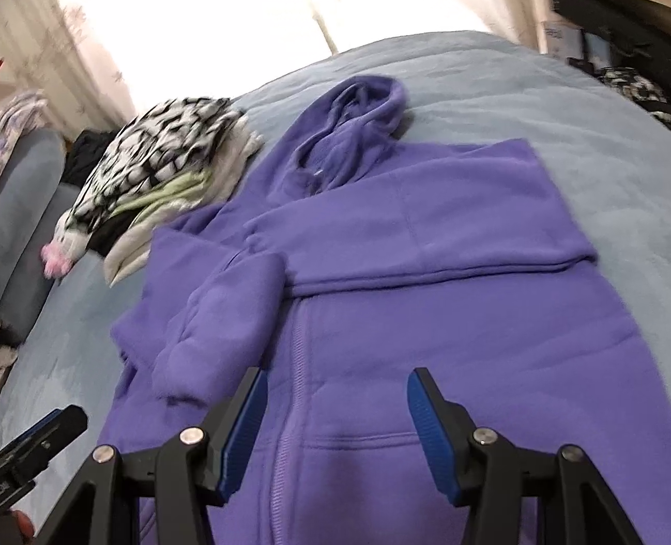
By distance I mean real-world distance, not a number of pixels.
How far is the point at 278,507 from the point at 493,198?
0.309 m

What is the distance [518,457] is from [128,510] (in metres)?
0.101

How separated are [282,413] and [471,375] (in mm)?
129

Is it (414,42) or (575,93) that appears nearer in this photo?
(575,93)

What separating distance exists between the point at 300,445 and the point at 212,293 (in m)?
0.157

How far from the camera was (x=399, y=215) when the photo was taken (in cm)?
30.7

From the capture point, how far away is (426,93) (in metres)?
0.506

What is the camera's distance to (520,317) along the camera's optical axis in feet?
0.623

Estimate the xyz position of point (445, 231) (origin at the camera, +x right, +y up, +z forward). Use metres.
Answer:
(0.098, 0.038, 0.270)

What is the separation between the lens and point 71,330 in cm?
44.3

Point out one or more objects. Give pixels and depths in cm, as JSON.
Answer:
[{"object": "zipper", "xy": [292, 401], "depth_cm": 20.8}]

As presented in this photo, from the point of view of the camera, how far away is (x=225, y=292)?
0.266 meters

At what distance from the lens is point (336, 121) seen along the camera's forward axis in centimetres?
47.5

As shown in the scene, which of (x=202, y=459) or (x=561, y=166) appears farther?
(x=561, y=166)

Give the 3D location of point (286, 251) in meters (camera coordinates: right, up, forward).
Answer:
(-0.051, 0.022, 0.331)

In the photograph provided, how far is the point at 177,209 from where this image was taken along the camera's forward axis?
1.352ft

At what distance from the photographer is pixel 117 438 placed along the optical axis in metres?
0.229

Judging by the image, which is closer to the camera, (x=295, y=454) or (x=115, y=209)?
(x=295, y=454)
